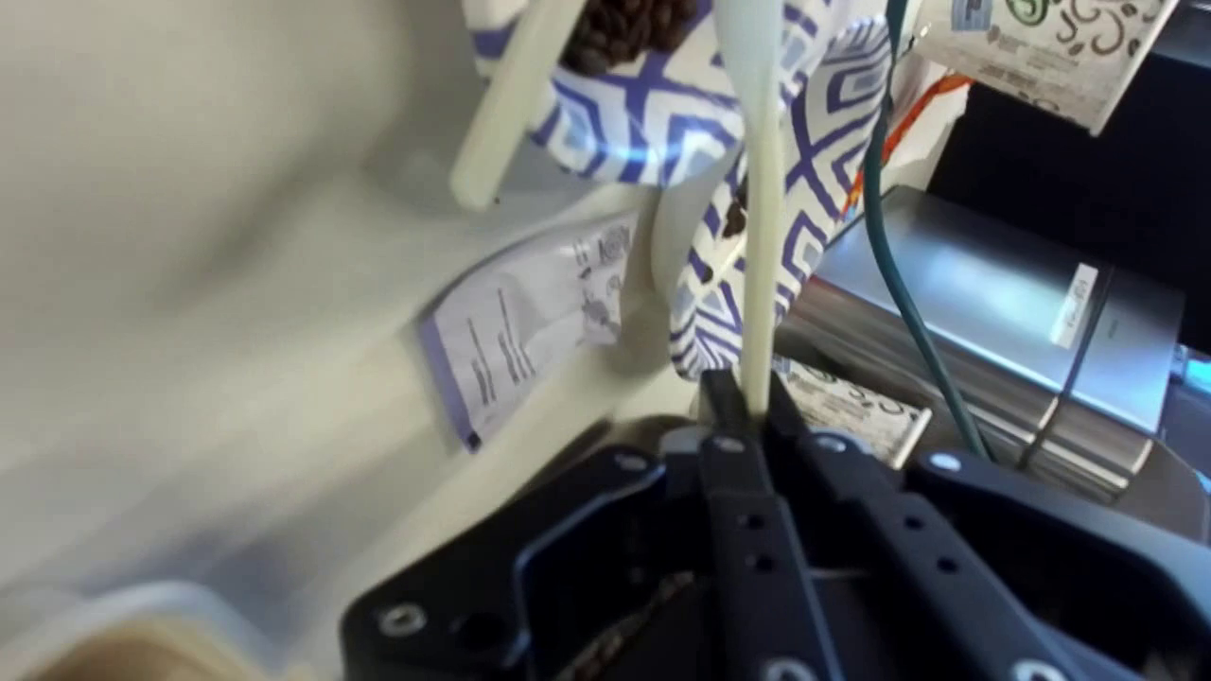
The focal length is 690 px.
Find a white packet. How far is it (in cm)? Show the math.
Position in the image: (530, 307)
Edges: (436, 388), (633, 233)
Apparent span = sqrt((633 - 436)^2 + (388 - 233)^2) = 251 px
True span: about 7.6 cm
Distance from the camera = focal length * true span / apparent span = 690 * 7.6 / 251 = 20.9 cm
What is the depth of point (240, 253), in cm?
13.1
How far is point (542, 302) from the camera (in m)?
0.207
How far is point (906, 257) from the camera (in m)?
0.501
